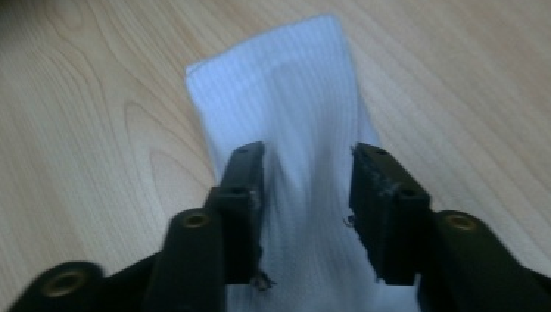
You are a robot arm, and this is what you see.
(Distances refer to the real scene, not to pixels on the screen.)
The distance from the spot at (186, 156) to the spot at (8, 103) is 97 millimetres.
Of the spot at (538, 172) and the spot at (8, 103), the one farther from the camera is the spot at (8, 103).
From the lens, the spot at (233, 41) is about 156 millimetres away.
